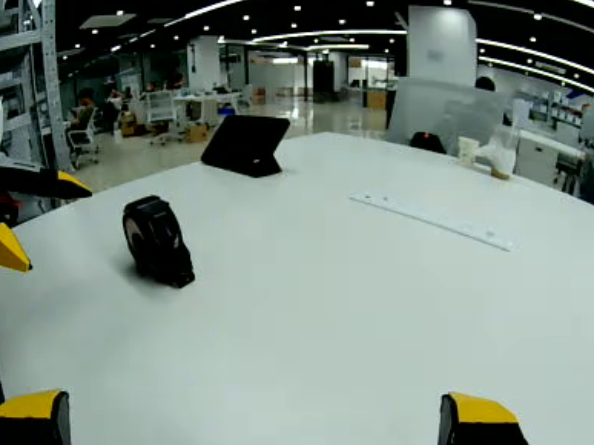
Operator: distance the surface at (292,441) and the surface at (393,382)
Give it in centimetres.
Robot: roughly 9.4 centimetres
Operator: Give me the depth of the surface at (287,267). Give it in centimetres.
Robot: 37.4 centimetres or so.
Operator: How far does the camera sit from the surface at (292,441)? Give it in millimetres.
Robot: About 182 millimetres.
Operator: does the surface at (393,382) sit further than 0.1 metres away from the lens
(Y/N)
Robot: Y
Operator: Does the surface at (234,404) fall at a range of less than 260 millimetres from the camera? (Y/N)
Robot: Y
